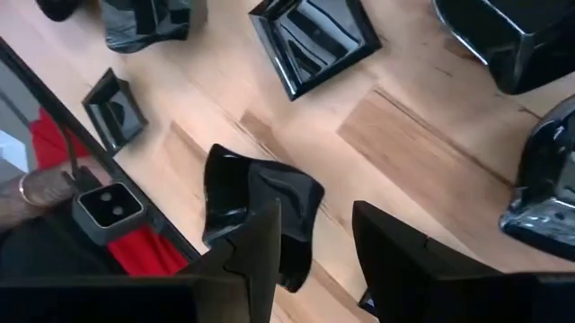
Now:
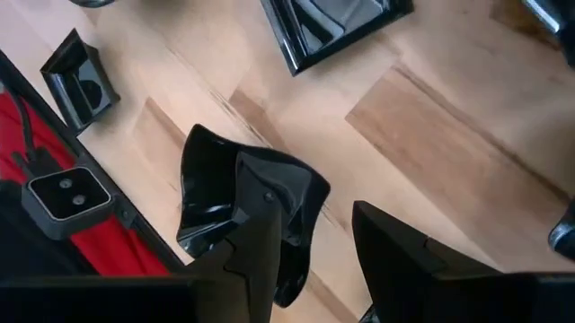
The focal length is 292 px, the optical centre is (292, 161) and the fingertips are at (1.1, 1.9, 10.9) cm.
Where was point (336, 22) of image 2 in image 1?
[319, 58]
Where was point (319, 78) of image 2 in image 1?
[313, 101]
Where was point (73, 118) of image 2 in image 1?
[109, 141]
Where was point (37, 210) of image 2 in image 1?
[85, 220]
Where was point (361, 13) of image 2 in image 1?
[341, 50]
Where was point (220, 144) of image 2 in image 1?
[235, 159]
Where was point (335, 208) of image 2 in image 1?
[333, 207]
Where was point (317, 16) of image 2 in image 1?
[307, 52]
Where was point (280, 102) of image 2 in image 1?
[283, 121]
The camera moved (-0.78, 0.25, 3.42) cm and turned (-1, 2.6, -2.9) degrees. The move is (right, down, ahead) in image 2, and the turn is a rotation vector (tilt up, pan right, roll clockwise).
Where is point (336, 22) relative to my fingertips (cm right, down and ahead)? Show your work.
In image 1: (319, 58)
Lens distortion: small
With the camera's turn undone = (319, 58) rotated by (1, -2.6, 2.9) degrees = (311, 54)
Parallax in y = 54 - 22 = 32 px
Pixels from centre = 54 - 161 = -107 px
Depth = (focal length * move down - pixels from centre * move ahead) / parallax = (292 * 0.25 - (-107) * 3.42) / 32 = (73 - (-365.94)) / 32 = 438.94 / 32 = 13.7 cm
Right of the camera = (x - centre x) * depth / focal length = (336 - 292) * 13.7 / 292 = 2.1 cm
Down from the camera = (y - centre y) * depth / focal length = (22 - 161) * 13.7 / 292 = -6.5 cm
Offset = (right, down, depth) - fingertips = (2.1, -6.5, 13.7) - (1.1, 1.9, 10.9) = (1.0, -8.4, 2.8) cm
If I closed now, would that point be between the fingertips? no
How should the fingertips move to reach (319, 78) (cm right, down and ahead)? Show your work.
In image 1: (313, 101)
Lens distortion: small
With the camera's turn undone = (313, 101) rotated by (1, -2.6, 2.9) degrees = (303, 97)
Parallax in y = 97 - 78 = 19 px
Pixels from centre = 97 - 161 = -64 px
Depth = (focal length * move down - pixels from centre * move ahead) / parallax = (292 * 0.25 - (-64) * 3.42) / 19 = (73 - (-218.88)) / 19 = 291.88 / 19 = 15.4 cm
Right of the camera = (x - centre x) * depth / focal length = (319 - 292) * 15.4 / 292 = 1.4 cm
Down from the camera = (y - centre y) * depth / focal length = (78 - 161) * 15.4 / 292 = -4.4 cm
Offset = (right, down, depth) - fingertips = (1.4, -4.4, 15.4) - (1.1, 1.9, 10.9) = (0.3, -6.3, 4.5) cm
If I closed now, would that point be between the fingertips? no
